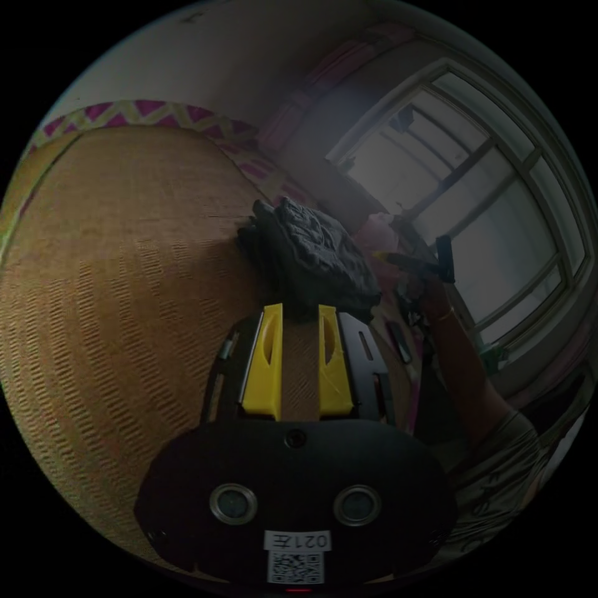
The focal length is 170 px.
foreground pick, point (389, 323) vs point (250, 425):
point (250, 425)
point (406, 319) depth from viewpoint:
0.945 meters
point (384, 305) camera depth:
0.863 meters
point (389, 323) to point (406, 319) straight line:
0.267 meters
